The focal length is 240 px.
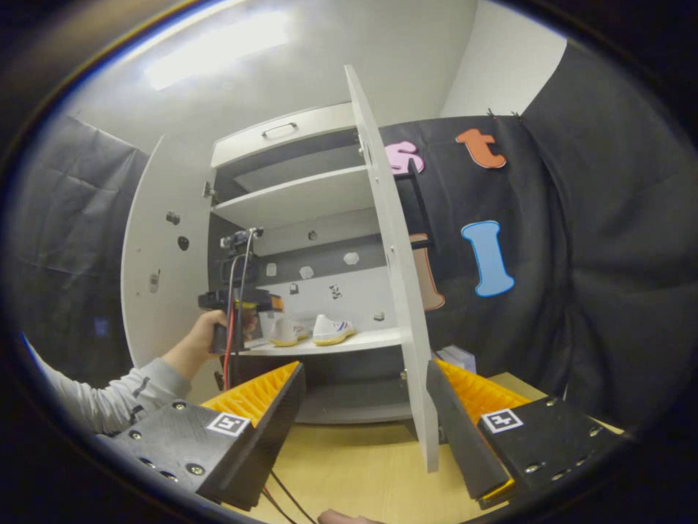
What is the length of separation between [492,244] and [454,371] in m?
0.839

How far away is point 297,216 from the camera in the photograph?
804 mm

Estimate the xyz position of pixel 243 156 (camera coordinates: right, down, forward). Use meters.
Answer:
(-0.337, -0.374, 0.605)

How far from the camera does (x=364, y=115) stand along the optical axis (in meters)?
0.251

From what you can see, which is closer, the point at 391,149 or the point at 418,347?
the point at 418,347

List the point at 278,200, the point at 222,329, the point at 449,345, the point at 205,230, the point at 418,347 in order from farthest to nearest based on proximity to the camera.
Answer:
the point at 449,345 > the point at 278,200 > the point at 205,230 > the point at 222,329 > the point at 418,347

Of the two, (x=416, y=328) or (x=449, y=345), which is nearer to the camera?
(x=416, y=328)

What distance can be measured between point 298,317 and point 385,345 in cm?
42.5

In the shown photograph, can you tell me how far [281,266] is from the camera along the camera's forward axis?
829 millimetres

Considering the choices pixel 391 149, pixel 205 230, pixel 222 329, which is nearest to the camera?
pixel 222 329

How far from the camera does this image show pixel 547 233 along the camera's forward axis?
2.254 ft

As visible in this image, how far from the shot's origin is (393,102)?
5.798ft

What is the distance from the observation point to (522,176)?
74.0 centimetres

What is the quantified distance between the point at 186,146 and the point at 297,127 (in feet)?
1.143

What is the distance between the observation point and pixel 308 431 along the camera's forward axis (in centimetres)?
48.9

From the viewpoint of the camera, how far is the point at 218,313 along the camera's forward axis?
35.6cm

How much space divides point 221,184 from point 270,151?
0.668 ft

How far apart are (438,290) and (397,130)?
2.960 ft

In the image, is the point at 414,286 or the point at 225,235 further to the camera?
the point at 225,235

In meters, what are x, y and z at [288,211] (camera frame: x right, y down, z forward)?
(-0.206, -0.194, 0.749)

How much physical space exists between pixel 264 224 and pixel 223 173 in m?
0.272

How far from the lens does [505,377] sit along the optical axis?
0.641 meters

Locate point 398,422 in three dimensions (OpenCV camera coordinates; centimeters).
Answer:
(12.8, 50.0, 48.5)
